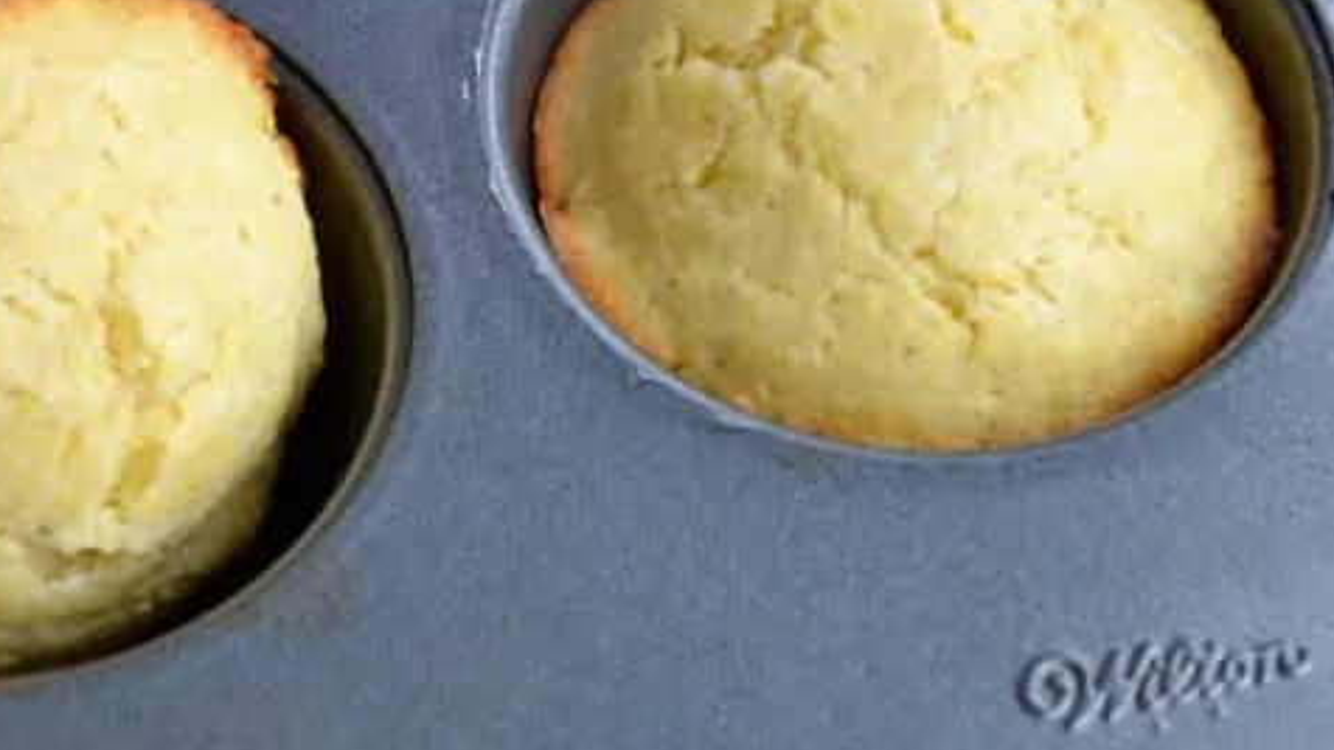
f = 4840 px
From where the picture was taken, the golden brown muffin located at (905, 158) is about 39.9 cm away.
